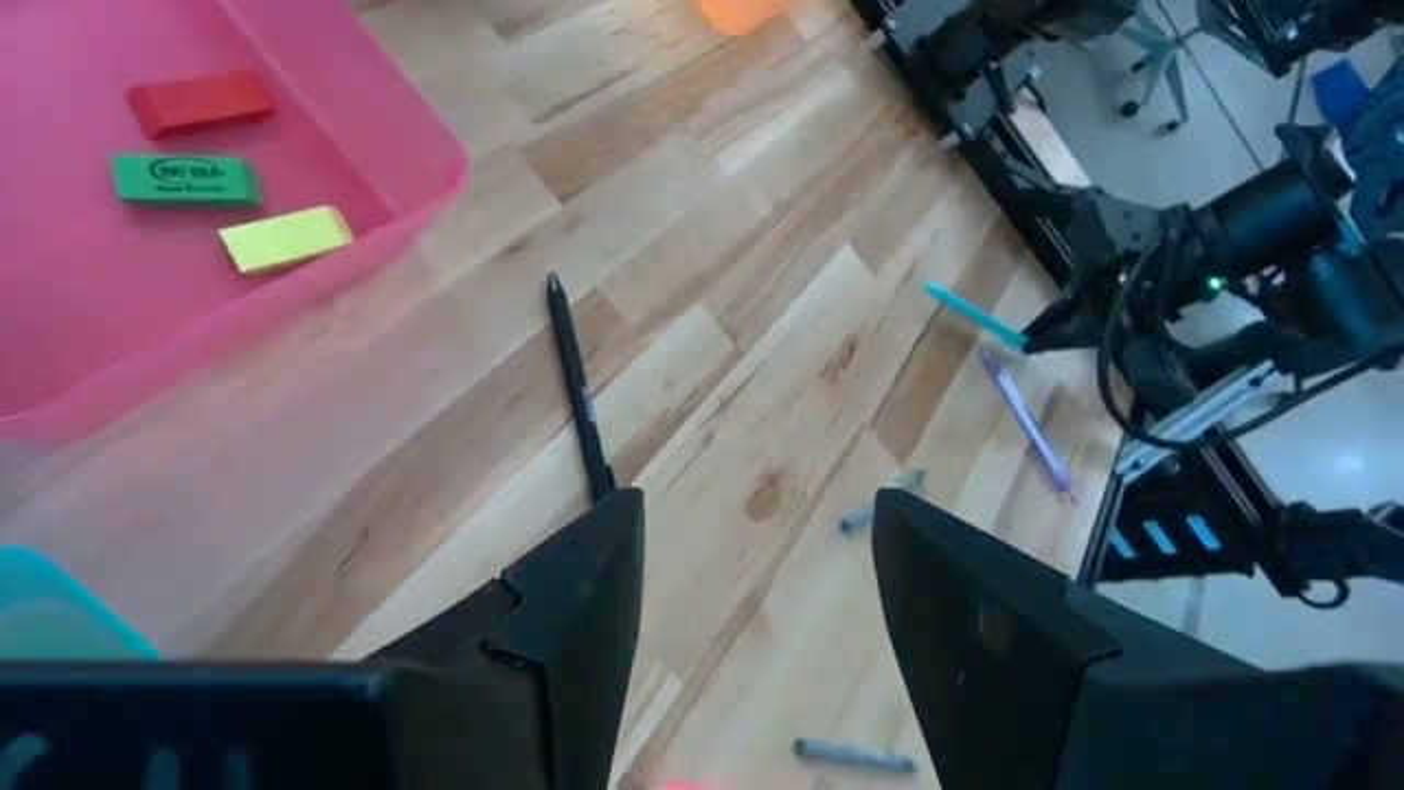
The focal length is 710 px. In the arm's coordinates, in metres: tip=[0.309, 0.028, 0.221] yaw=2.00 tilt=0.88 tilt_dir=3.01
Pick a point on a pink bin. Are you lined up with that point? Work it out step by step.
Pink bin: at (128, 303)
Spot straight below the gripper: (428, 618)
Gap right in the picture ≈ -0.127 m
Gap up in the picture ≈ 0.111 m
Picture right, in the arm's axes = (cos(yaw), sin(yaw)) = (cos(2.00), sin(2.00)) = (-0.416, 0.909)
Picture up, in the arm's axes = (-sin(yaw), cos(yaw)) = (-0.909, -0.416)
Move = gap right × picture right + gap up × picture up = -0.127 × (-0.416, 0.909) + 0.111 × (-0.909, -0.416) = (-0.048, -0.162) m
Target = tip + move = (0.309, 0.028) + (-0.048, -0.162) = (0.261, -0.134) m
Distance to move = √((-0.048)² + (-0.162)²) = 0.169 m
Lined up (within 0.02 m)? 0.169 ≥ 0.02, so no
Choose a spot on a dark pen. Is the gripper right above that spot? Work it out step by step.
Dark pen: at (558, 303)
Spot straight below the gripper: (428, 618)
Gap right in the picture ≈ 0.042 m
Gap up in the picture ≈ 0.158 m
Picture right, in the arm's axes = (cos(yaw), sin(yaw)) = (cos(2.00), sin(2.00)) = (-0.416, 0.909)
Picture up, in the arm's axes = (-sin(yaw), cos(yaw)) = (-0.909, -0.416)
Move = gap right × picture right + gap up × picture up = 0.042 × (-0.416, 0.909) + 0.158 × (-0.909, -0.416) = (-0.161, -0.028) m
Target = tip + move = (0.309, 0.028) + (-0.161, -0.028) = (0.148, 0.000) m
Distance to move = √((-0.161)² + (-0.028)²) = 0.163 m
Lined up (within 0.02 m)? 0.163 ≥ 0.02, so no
